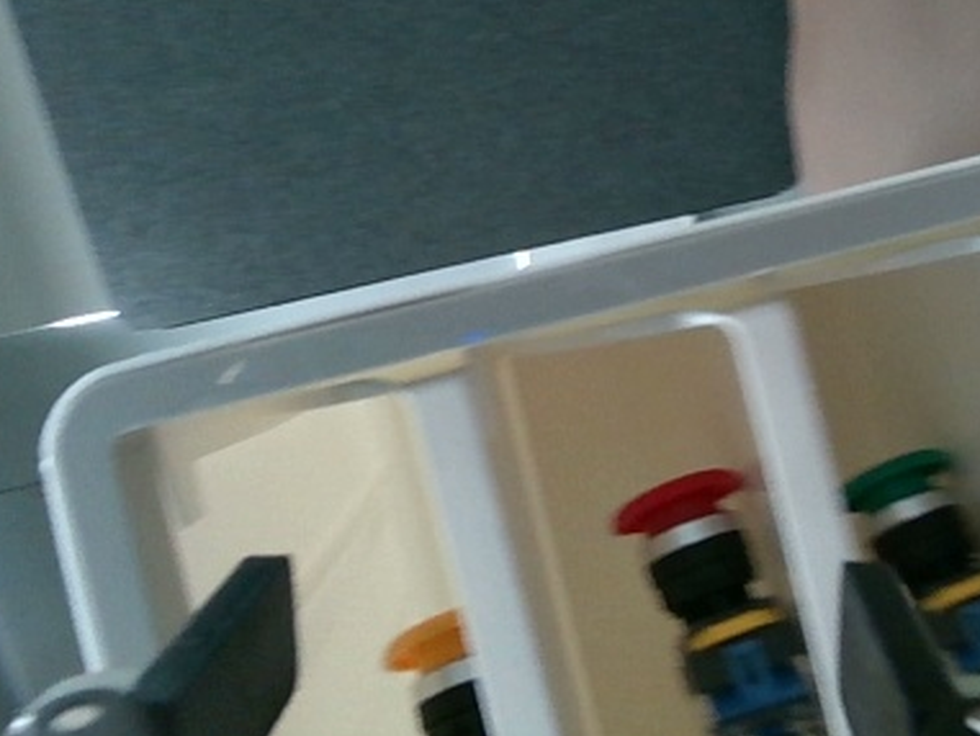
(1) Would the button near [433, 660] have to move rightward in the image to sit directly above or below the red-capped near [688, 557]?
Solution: yes
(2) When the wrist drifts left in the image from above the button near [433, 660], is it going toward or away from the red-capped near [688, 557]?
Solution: away from
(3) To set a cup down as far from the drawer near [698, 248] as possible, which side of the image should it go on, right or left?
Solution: left
